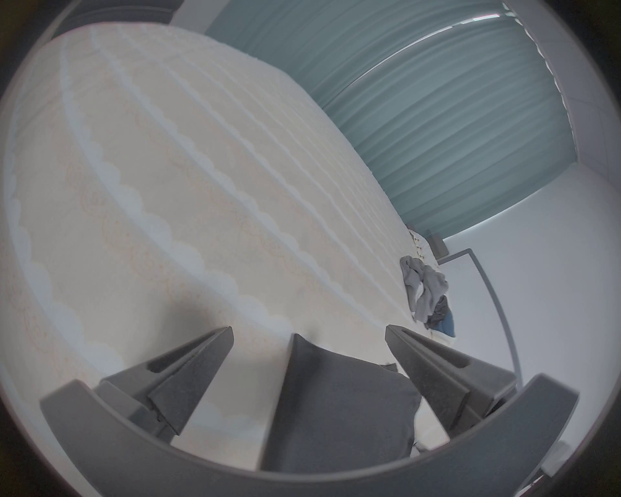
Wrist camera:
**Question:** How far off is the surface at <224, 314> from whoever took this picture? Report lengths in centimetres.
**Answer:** 9.9cm.

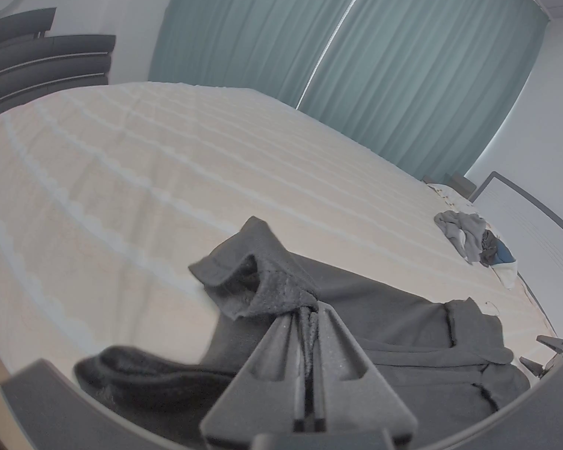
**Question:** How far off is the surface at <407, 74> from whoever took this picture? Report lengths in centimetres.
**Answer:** 99.6cm.

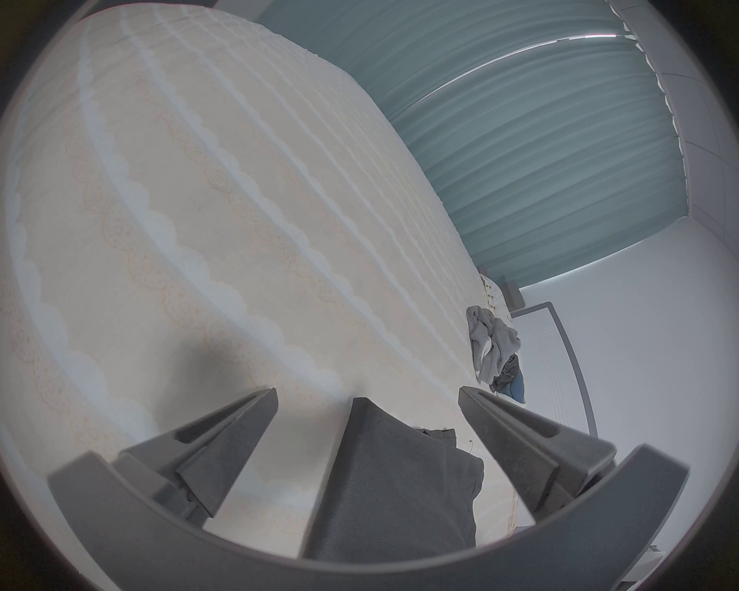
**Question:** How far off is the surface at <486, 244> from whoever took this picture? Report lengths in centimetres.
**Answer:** 142.3cm.

